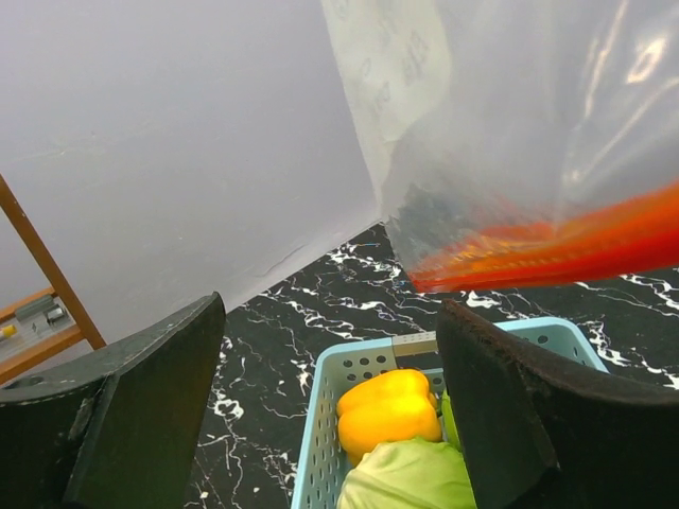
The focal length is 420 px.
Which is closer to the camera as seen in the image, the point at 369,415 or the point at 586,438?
the point at 586,438

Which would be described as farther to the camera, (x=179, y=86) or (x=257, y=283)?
(x=257, y=283)

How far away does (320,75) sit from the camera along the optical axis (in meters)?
0.67

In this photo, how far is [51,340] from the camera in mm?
343

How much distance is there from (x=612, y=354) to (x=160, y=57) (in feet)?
2.00

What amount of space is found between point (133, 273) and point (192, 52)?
303 millimetres

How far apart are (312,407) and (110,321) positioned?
369 millimetres

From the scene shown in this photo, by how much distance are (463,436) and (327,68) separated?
2.168 ft

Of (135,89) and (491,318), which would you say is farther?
(135,89)

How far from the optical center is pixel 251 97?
60.7cm

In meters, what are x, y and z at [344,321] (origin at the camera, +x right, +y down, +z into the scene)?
(0.016, 0.083, 0.536)

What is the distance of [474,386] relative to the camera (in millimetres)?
107

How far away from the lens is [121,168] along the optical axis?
20.59 inches

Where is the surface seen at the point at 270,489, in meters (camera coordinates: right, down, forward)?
(-0.053, 0.199, 0.353)

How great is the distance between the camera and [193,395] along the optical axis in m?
0.12

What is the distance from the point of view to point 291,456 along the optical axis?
1.237 feet

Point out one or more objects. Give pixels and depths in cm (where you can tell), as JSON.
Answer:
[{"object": "yellow pepper", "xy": [388, 411], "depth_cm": 31.3}, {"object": "zipper", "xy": [552, 249]}]

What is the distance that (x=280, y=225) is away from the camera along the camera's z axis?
2.233 ft
